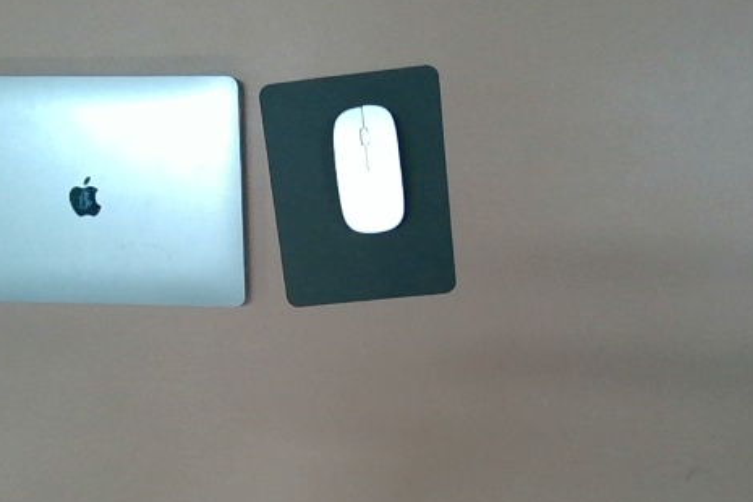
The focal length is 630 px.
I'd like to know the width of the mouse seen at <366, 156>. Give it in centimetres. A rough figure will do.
6 cm
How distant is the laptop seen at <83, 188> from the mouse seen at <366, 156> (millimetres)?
271 mm
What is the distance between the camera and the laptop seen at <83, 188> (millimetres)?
590 mm
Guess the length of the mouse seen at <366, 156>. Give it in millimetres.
113 mm
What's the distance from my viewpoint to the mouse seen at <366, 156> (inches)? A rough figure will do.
22 in
